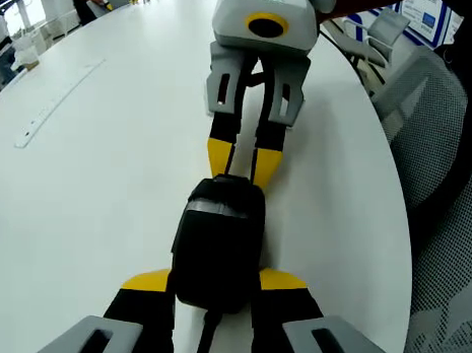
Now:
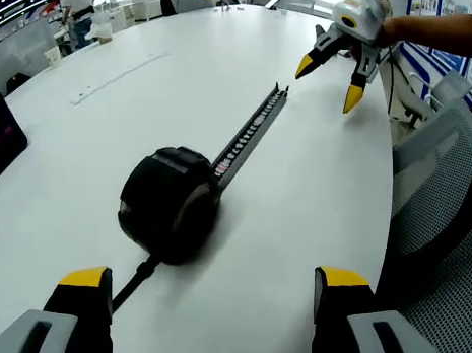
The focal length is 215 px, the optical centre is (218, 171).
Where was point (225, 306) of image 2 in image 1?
hidden
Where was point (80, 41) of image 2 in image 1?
[6, 75]
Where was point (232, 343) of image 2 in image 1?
hidden
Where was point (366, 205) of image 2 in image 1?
[372, 167]
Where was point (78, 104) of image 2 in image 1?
[27, 146]
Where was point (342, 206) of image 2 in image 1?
[355, 175]
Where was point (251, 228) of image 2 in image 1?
[289, 229]
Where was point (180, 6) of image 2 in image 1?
[99, 9]
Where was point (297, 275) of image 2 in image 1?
[346, 255]
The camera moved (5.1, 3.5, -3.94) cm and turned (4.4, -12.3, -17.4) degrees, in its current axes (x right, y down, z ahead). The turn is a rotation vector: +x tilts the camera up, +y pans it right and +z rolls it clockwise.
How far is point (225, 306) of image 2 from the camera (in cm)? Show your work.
Same point in image 1: hidden, so can't triangulate
Depth by eye ≈ 16.1 cm
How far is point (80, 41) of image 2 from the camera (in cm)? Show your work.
Same point in image 1: (6, 75)
Lens distortion: too large to triangulate
Depth by eye ≈ 196.1 cm
